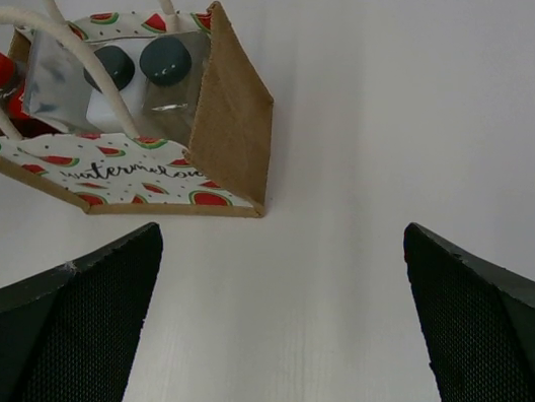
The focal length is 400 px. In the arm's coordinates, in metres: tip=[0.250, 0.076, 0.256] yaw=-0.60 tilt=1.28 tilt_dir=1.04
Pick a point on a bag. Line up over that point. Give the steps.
Bag: pixel (120, 178)
Where the gripper would land: (340, 297)
Offset right in the picture ≈ -0.189 m
Offset up in the picture ≈ 0.101 m
Picture right, in the arm's axes = (cos(yaw), sin(yaw)) = (cos(-0.60), sin(-0.60)) = (0.825, -0.565)
Picture up, in the arm's axes = (-sin(yaw), cos(yaw)) = (0.565, 0.825)
Move = offset right × picture right + offset up × picture up = -0.189 × (0.825, -0.565) + 0.101 × (0.565, 0.825) = (-0.099, 0.190) m
Target = tip + move = (0.250, 0.076) + (-0.099, 0.190) = (0.151, 0.266) m
Distance to move = √((-0.099)² + 0.190²) = 0.214 m
Lined up to begin with (within 0.02 m)? 0.214 ≥ 0.02, so no
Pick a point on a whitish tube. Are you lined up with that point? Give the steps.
Whitish tube: pixel (53, 85)
Where the gripper would land: (340, 297)
Offset right in the picture ≈ -0.184 m
Offset up in the picture ≈ 0.132 m
Picture right, in the arm's axes = (cos(yaw), sin(yaw)) = (cos(-0.60), sin(-0.60)) = (0.825, -0.565)
Picture up, in the arm's axes = (-sin(yaw), cos(yaw)) = (0.565, 0.825)
Move = offset right × picture right + offset up × picture up = -0.184 × (0.825, -0.565) + 0.132 × (0.565, 0.825) = (-0.077, 0.213) m
Target = tip + move = (0.250, 0.076) + (-0.077, 0.213) = (0.173, 0.289) m
Distance to move = √((-0.077)² + 0.213²) = 0.226 m
Lined up (within 0.02 m)? 0.226 ≥ 0.02, so no
